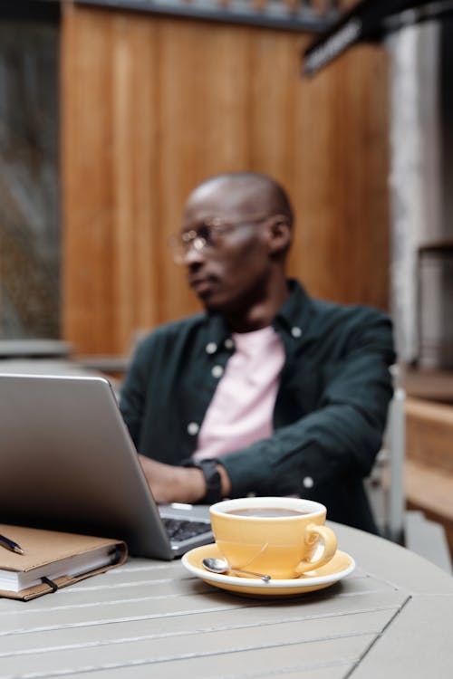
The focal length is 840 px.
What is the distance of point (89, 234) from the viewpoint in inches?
206

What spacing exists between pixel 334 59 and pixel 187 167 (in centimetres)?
117

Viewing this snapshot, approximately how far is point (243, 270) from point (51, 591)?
1050mm

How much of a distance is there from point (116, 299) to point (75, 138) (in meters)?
1.02

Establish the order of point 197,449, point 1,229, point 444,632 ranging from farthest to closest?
1. point 1,229
2. point 197,449
3. point 444,632

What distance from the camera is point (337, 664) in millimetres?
613

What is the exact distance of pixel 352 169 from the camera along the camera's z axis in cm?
570

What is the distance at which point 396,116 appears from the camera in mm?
5395

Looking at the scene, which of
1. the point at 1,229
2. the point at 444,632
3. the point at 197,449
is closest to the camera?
the point at 444,632

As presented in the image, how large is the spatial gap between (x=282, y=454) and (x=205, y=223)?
1.86ft

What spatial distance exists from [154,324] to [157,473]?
427 centimetres

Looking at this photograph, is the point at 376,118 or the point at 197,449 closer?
the point at 197,449

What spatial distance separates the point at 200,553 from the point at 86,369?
2691 mm

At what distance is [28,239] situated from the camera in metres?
5.14

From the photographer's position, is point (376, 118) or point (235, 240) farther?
point (376, 118)

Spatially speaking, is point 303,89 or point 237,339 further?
point 303,89

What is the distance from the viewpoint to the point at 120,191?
528cm

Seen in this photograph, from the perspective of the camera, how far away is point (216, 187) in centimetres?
177

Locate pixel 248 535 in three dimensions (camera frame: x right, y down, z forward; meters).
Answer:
(0.02, 0.18, 0.75)

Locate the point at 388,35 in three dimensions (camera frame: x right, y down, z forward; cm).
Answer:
(102, -192, 534)

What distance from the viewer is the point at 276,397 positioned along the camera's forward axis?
1.69m

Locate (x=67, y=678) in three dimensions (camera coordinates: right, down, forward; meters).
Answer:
(-0.11, 0.24, 0.60)

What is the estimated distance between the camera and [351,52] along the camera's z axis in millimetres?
5703
